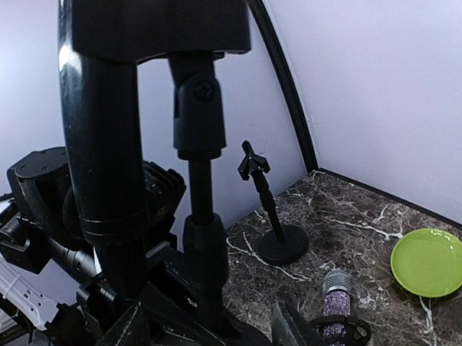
Need depth of the purple glitter microphone from the camera.
[A] 35.1 cm
[B] 19.0 cm

A

Which direction, left or right, aligns the end effector with the purple glitter microphone?
[A] right
[B] left

A

